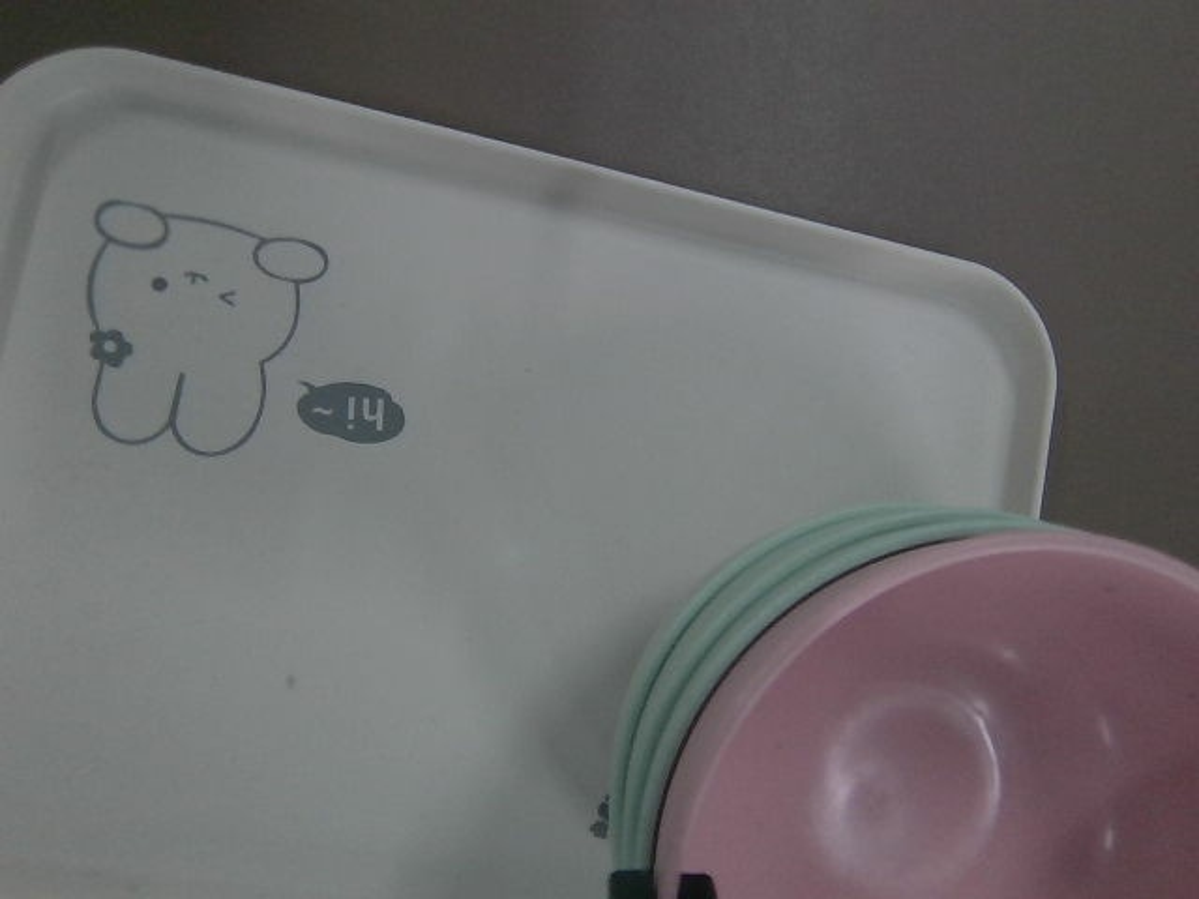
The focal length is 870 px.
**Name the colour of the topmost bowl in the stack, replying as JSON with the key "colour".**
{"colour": "pink"}

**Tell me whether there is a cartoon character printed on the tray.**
Yes, there is.

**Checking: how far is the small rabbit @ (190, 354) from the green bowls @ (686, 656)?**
15.1 cm

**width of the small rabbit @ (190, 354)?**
4.8 cm or so.

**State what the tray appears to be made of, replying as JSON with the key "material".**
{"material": "plastic"}

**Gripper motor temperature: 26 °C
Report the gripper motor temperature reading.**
26 °C

